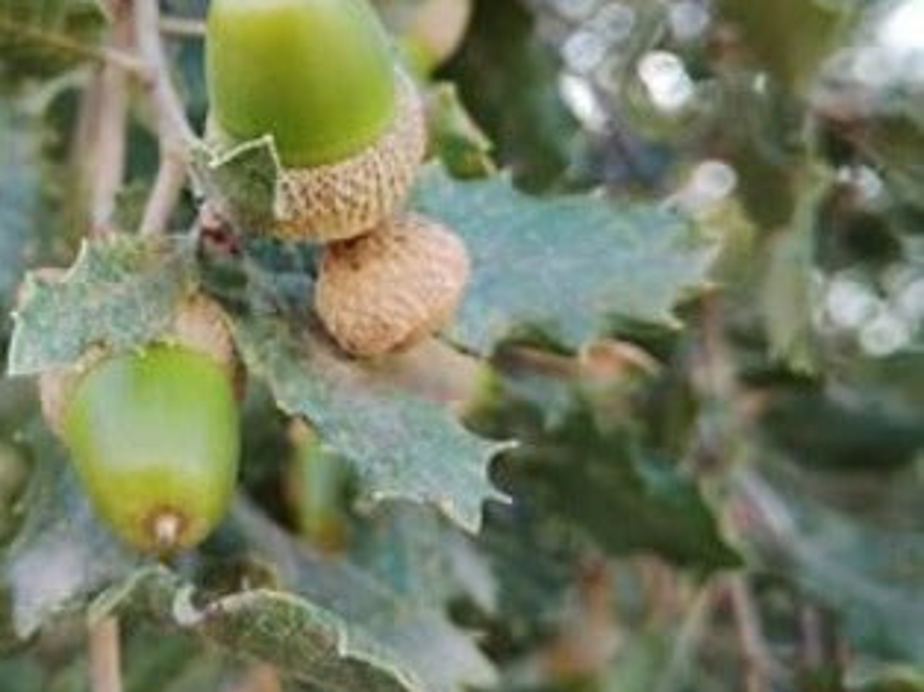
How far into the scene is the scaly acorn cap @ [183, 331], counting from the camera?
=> That's 31.2 cm.
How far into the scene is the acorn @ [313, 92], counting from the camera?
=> That's 30.2 cm.
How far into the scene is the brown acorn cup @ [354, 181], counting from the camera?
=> That's 30.8 cm.
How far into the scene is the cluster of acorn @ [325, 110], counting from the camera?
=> That's 30.3 cm.
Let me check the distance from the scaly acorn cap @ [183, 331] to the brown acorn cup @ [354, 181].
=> 1.8 cm
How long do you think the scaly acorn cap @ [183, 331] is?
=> It measures roughly 1.6 cm.
